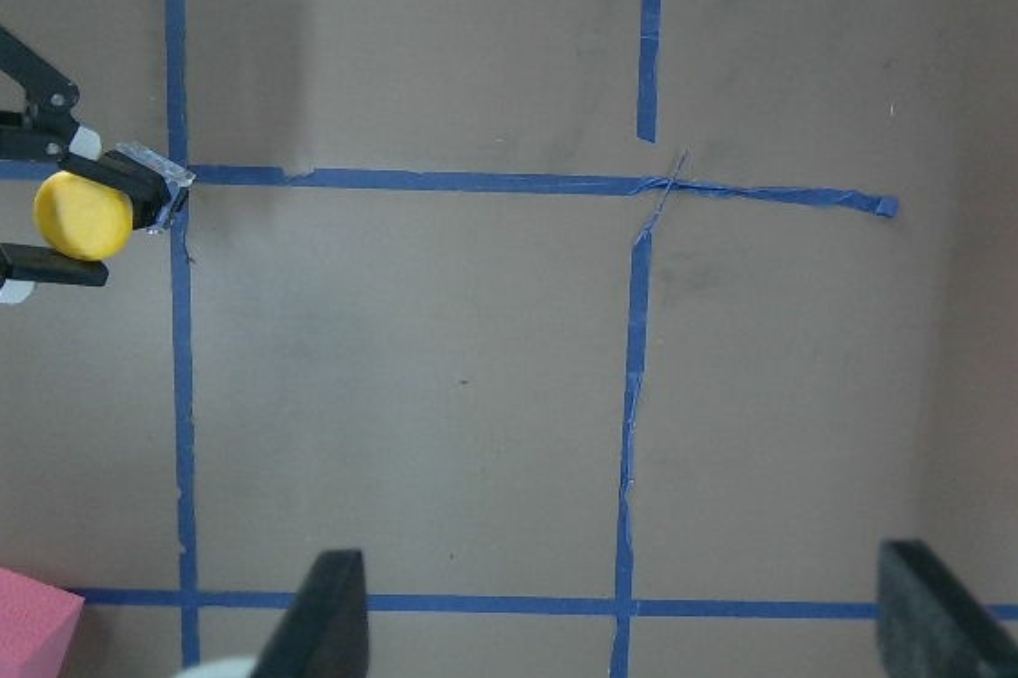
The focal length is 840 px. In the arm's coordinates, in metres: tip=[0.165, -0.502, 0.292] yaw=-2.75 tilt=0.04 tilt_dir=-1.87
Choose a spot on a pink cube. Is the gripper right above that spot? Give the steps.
Pink cube: at (24, 620)
Where the gripper would land: (567, 329)
Gap right in the image ≈ -0.287 m
Gap up in the image ≈ -0.142 m
Image right, in the arm's axes = (cos(yaw), sin(yaw)) = (cos(-2.75), sin(-2.75)) = (-0.924, -0.382)
Image up, in the arm's axes = (-sin(yaw), cos(yaw)) = (0.382, -0.924)
Move = gap right · image right + gap up · image up = -0.287 · (-0.924, -0.382) + (-0.142) · (0.382, -0.924) = (0.211, 0.241) m
Goal = tip + move = (0.165, -0.502) + (0.211, 0.241) = (0.376, -0.261) m
Distance to move = √(0.211² + 0.241²) = 0.320 m
Lined up (within 0.02 m)? 0.320 ≥ 0.02, so no
